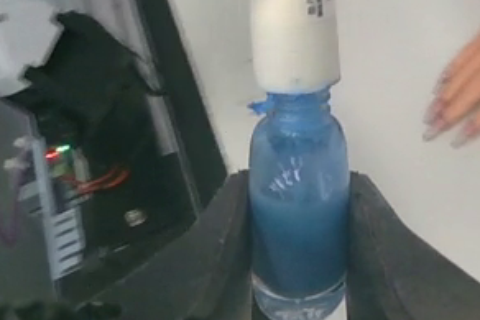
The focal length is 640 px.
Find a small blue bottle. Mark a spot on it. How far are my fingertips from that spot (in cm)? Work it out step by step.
Where the fingertips would meet: pixel (301, 188), depth ≈ 14.9 cm
Small blue bottle: pixel (300, 163), depth ≈ 11.9 cm
Forward = object depth - fingertip depth = 11.9 - 14.9 = -3.0 cm
Right of the fingertips ≈ 0.0 cm
Down from the fingertips ≈ -0.8 cm
Distance = √(forward² + right² + down²) = √((-3.0)² + 0.0² + (-0.8)²) = 3.1 cm
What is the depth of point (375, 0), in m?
0.601
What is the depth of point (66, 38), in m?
0.461
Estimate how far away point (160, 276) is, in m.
0.088
